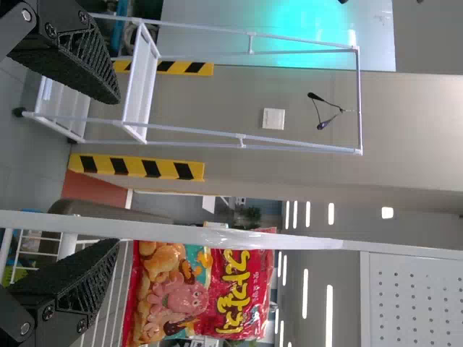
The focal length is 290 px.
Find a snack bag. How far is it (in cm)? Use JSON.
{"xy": [189, 289], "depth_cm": 37.8}
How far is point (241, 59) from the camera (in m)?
1.730
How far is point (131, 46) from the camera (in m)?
1.794
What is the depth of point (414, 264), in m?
0.458
